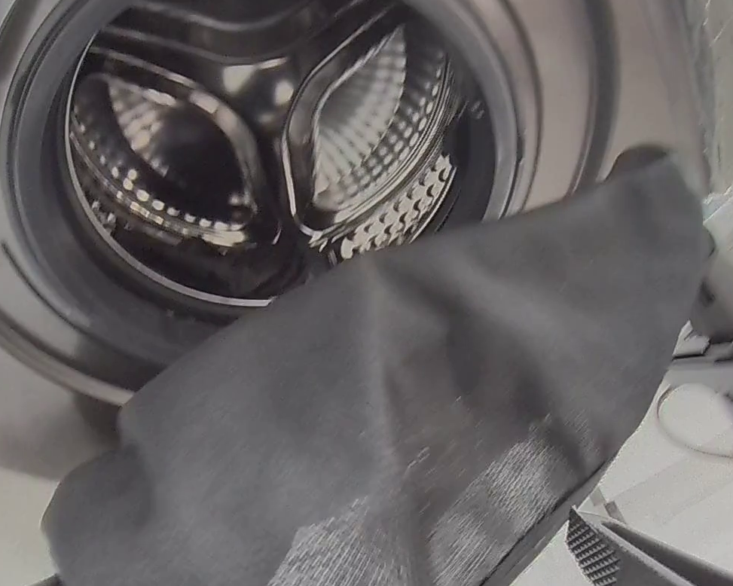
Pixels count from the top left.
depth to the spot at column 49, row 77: 13.7 cm
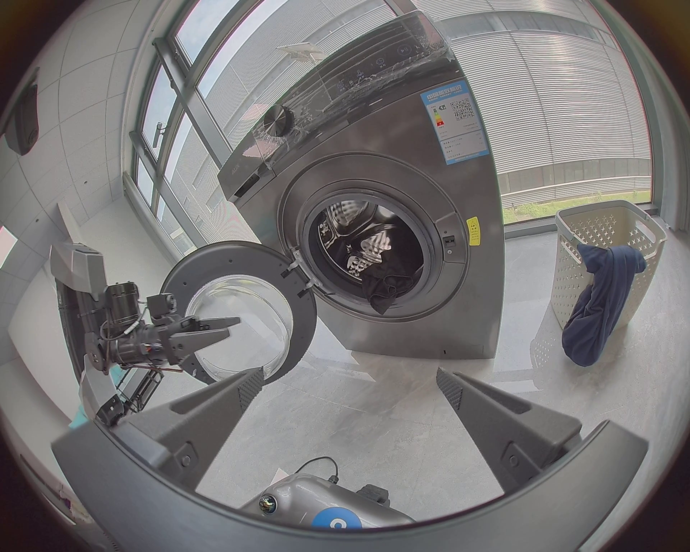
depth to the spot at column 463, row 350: 48.4 cm
